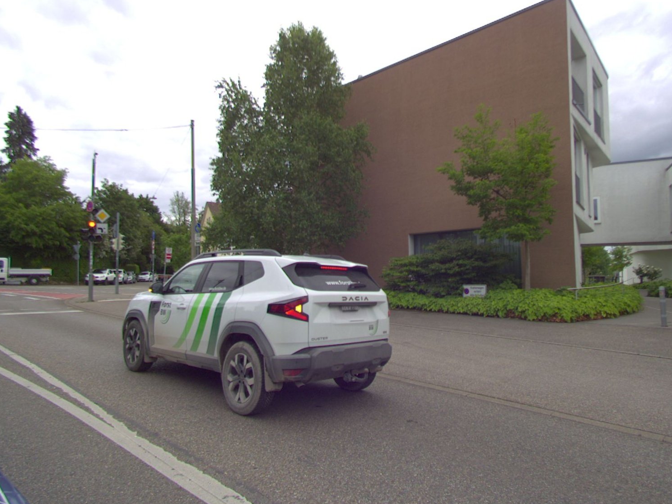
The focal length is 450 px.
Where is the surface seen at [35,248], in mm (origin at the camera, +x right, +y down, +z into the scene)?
(-26497, -313, 40479)

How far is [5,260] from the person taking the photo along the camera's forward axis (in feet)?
121

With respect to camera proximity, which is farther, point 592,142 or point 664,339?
point 592,142

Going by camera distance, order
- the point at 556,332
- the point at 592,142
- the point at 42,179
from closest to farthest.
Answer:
the point at 556,332 → the point at 592,142 → the point at 42,179

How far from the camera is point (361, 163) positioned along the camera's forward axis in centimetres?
2047

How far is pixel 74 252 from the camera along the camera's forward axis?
4267 cm

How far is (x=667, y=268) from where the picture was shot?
33.8 metres

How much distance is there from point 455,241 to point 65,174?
41.1 meters

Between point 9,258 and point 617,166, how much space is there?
44638 millimetres

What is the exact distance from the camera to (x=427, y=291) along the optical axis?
4535mm

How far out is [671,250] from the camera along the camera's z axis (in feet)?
109

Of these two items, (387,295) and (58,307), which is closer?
(387,295)

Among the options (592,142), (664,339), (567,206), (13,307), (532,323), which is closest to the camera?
(664,339)

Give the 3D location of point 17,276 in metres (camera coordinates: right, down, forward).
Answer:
(-25.85, 1.94, 37.28)

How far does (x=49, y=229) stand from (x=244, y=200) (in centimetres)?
3246

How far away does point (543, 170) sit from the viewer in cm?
1310

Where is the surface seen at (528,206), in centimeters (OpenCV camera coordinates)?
(549, -126, 1265)

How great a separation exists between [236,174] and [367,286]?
43.2 feet

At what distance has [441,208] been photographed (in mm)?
17443

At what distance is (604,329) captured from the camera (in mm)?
10073

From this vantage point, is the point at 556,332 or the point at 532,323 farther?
the point at 532,323

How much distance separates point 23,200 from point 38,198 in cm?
118

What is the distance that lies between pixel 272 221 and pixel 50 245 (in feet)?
113
